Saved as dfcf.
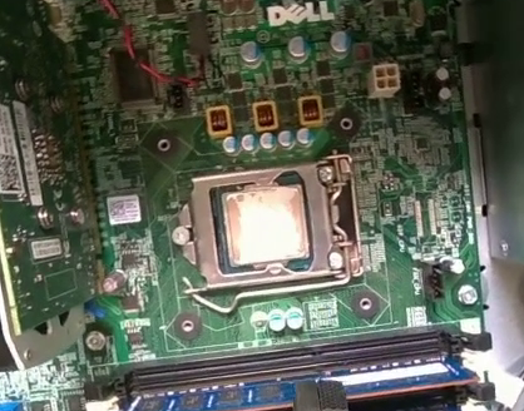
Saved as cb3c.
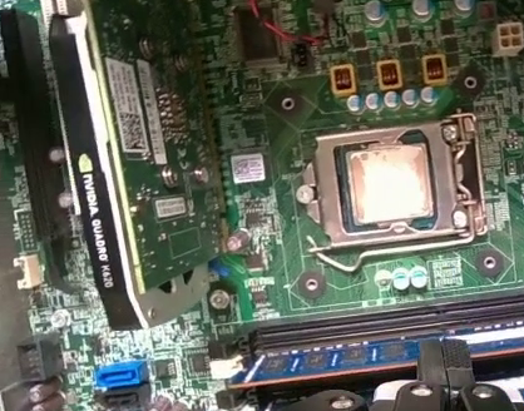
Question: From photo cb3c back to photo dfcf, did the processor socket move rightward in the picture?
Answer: no

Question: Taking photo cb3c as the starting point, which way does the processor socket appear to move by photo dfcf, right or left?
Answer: left

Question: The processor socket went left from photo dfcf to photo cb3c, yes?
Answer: no

